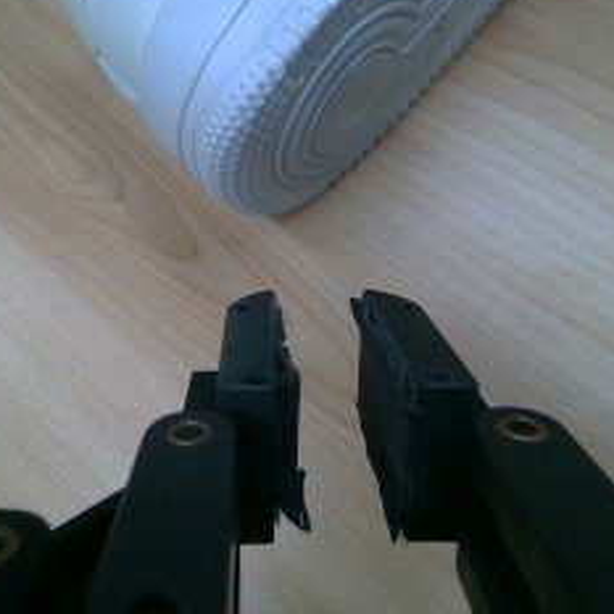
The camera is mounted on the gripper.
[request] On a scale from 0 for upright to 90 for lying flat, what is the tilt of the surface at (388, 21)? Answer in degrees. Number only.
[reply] 7
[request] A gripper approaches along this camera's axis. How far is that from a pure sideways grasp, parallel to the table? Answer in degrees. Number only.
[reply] 79
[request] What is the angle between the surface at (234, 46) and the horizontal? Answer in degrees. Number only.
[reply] 22
